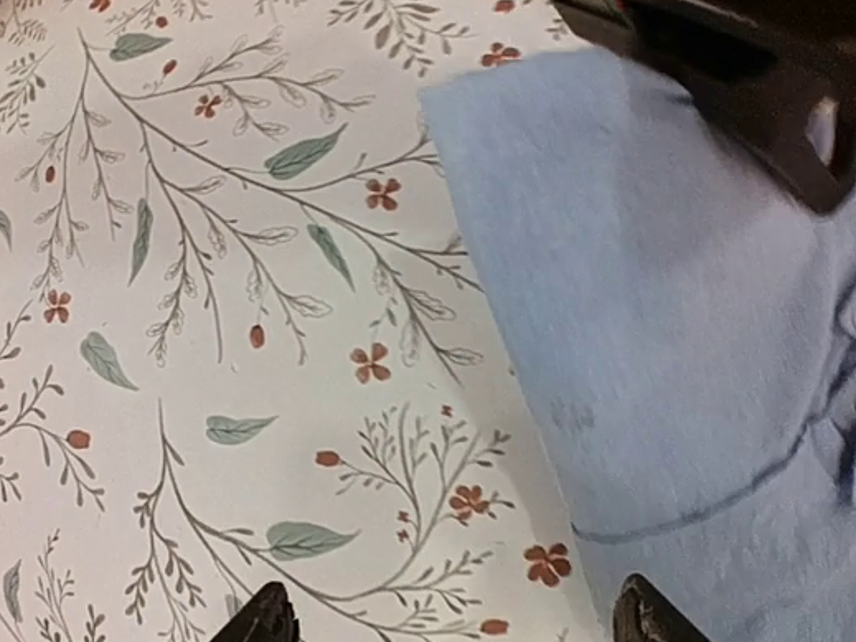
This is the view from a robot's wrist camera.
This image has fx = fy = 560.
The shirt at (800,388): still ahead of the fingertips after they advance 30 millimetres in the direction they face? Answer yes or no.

Yes.

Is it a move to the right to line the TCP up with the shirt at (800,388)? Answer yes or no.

Yes.

